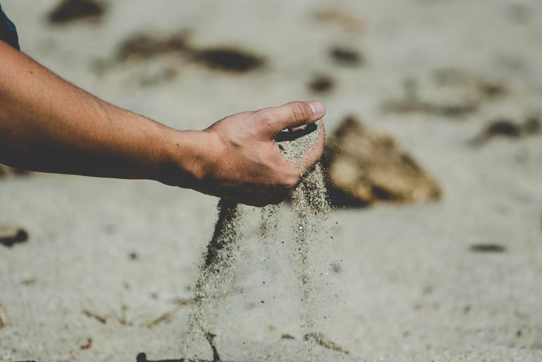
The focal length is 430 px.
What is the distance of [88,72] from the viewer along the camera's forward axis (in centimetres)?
522

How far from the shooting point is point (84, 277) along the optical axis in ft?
7.31

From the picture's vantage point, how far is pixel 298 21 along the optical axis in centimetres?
595

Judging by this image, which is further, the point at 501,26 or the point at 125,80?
the point at 501,26

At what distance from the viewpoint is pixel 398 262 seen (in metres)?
2.52

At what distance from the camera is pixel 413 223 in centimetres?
293

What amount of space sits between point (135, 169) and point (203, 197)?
1.92m

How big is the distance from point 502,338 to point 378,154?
176 centimetres

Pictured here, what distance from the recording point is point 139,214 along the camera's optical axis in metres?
3.00

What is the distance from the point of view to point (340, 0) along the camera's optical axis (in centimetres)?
643

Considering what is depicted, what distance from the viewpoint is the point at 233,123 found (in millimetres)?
1439

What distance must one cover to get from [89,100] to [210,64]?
3.98m

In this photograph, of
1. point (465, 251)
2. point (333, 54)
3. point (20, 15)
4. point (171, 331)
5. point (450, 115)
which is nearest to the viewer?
point (171, 331)

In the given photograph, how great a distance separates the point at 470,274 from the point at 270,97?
296 centimetres

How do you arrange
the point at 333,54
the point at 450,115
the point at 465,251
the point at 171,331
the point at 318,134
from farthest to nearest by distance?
the point at 333,54 → the point at 450,115 → the point at 465,251 → the point at 171,331 → the point at 318,134

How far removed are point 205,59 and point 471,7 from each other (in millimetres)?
4267

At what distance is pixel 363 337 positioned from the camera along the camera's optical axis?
1906 mm

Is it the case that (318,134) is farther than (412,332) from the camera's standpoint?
No

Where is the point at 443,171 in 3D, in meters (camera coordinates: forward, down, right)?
(3.67, -0.08, 1.48)

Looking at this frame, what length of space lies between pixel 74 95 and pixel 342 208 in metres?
2.19

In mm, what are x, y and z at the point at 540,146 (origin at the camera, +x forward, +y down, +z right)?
(3953, -316, 2493)

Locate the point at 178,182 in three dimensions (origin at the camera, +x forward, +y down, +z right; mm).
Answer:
(1402, 5, -302)

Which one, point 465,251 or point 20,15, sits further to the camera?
point 20,15
